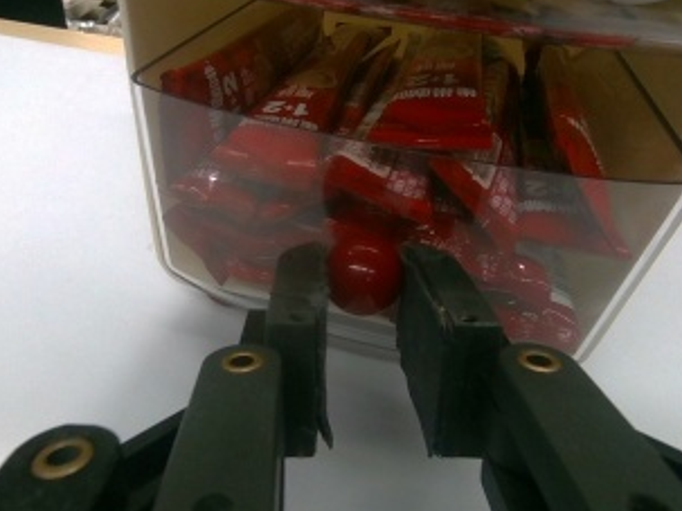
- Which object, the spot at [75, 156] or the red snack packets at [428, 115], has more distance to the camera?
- the spot at [75, 156]
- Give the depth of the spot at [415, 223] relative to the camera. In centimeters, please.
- 9.4 centimeters
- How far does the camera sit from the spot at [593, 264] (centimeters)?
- 11.7 centimeters
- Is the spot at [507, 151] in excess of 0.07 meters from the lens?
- yep
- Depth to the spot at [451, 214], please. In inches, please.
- 3.6 inches
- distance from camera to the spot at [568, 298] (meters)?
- 0.122 meters
